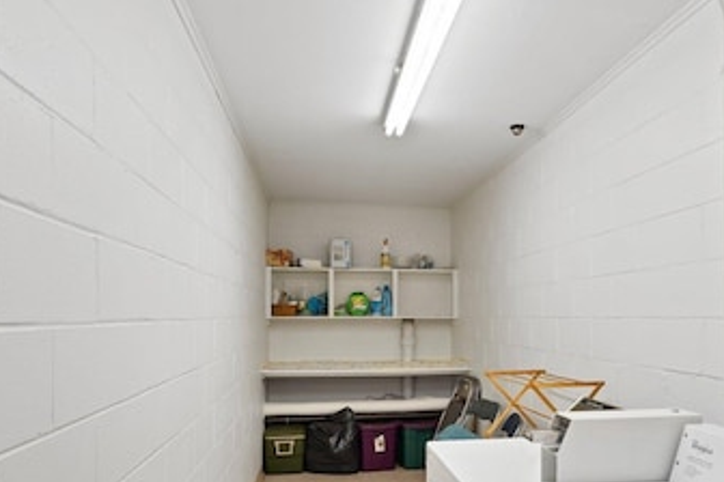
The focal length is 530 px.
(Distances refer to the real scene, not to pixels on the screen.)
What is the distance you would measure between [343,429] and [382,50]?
3.03m

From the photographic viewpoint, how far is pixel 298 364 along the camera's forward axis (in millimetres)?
4921

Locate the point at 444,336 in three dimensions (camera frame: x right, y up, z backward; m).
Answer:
(0.87, -1.00, -5.24)

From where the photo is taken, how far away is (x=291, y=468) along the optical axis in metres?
4.27

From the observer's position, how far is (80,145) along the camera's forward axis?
4.17 feet

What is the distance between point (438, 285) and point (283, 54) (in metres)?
3.23

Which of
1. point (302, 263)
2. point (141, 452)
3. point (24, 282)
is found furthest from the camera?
point (302, 263)

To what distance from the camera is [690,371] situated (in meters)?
1.76

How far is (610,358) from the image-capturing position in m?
2.27

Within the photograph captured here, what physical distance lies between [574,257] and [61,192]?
231cm

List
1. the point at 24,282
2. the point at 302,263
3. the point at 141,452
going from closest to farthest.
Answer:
1. the point at 24,282
2. the point at 141,452
3. the point at 302,263

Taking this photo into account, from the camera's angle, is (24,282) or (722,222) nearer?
(24,282)

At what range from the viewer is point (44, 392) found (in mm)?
1036

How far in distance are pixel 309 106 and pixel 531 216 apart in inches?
58.4

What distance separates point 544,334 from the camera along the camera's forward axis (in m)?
3.02

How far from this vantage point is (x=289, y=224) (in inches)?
208

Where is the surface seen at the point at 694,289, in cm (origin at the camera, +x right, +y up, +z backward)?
(120, -18, -178)

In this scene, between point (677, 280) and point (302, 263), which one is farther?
point (302, 263)

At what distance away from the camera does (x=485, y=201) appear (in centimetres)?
427

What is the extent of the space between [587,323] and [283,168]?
258 cm

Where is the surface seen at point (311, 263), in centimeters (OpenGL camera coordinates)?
(-43, -25, -497)

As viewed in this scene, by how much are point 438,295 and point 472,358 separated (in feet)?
3.12
